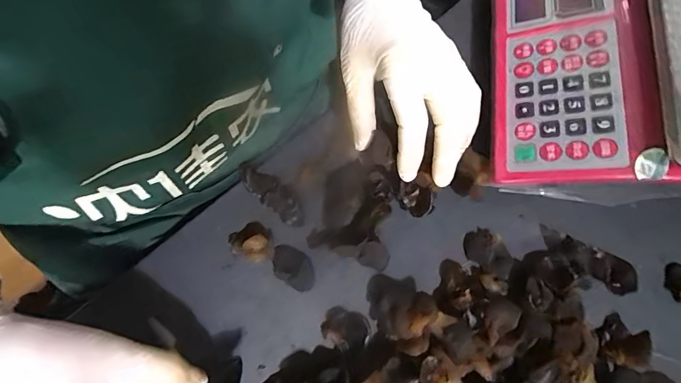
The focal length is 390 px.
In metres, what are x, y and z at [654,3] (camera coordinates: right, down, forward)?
(0.210, -0.126, 0.248)

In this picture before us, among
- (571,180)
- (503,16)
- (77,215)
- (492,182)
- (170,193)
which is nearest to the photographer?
(77,215)

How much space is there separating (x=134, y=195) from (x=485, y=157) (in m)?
0.25

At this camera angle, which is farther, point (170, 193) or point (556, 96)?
point (556, 96)

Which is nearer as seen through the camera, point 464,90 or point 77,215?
point 77,215

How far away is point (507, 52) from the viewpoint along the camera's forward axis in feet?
1.03

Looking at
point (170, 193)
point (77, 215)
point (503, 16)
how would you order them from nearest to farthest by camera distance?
point (77, 215) → point (170, 193) → point (503, 16)

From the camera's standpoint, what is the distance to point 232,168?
312mm

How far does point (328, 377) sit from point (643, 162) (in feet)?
0.83

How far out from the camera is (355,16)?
0.26 metres

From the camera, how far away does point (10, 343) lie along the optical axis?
0.20 m

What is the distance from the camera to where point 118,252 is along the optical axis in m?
0.38

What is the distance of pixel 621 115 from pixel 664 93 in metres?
0.03

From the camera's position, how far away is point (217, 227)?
323 mm

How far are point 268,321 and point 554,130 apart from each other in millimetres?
259

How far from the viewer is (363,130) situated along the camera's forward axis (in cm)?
29.1

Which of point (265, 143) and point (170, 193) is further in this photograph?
point (265, 143)

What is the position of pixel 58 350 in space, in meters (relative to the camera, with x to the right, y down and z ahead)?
(-0.141, 0.079, 0.203)

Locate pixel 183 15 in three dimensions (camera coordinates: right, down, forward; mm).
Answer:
(-66, -75, 168)

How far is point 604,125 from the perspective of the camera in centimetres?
26.3

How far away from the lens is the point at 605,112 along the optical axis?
265 millimetres

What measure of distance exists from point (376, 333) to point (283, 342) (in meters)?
0.07

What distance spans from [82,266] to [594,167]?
44.7cm
